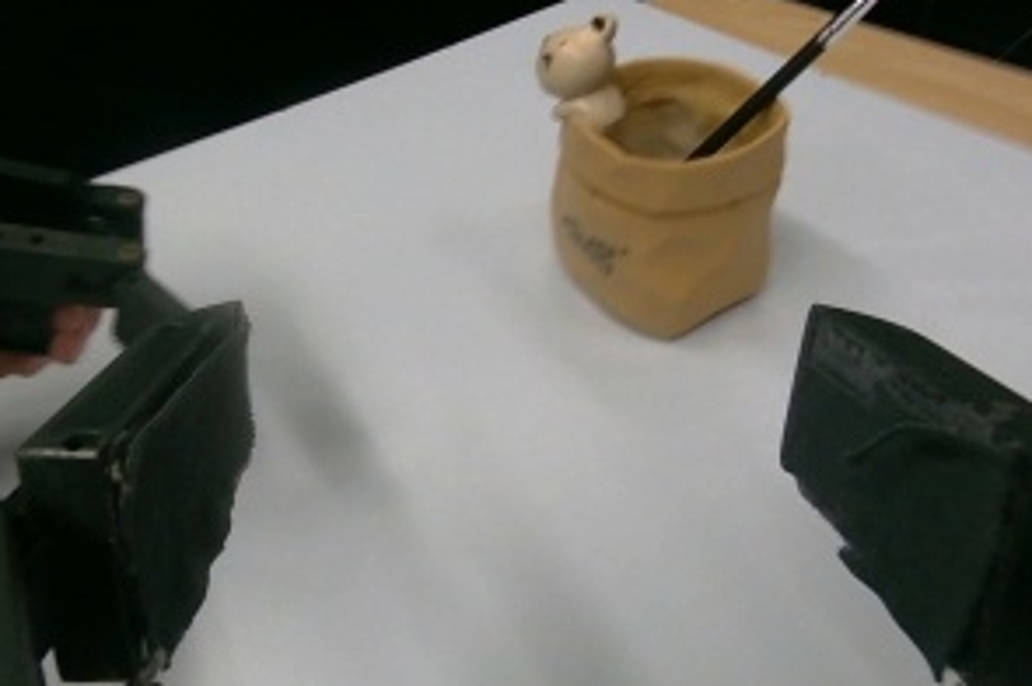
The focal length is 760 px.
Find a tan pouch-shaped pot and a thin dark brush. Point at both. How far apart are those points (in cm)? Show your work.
Tan pouch-shaped pot: at (662, 204), depth ≈ 23.9 cm
Thin dark brush: at (771, 85), depth ≈ 24.6 cm
Gap across the image ≈ 5.5 cm
Depth gap = 24.6 - 23.9 = 0.7 cm
Total distance = sqrt(gap across the image^2 + depth gap^2) = sqrt(5.5^2 + 0.7^2) = 5.5 cm
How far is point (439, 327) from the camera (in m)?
0.308
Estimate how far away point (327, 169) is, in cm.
41.8
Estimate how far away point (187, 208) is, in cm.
41.3
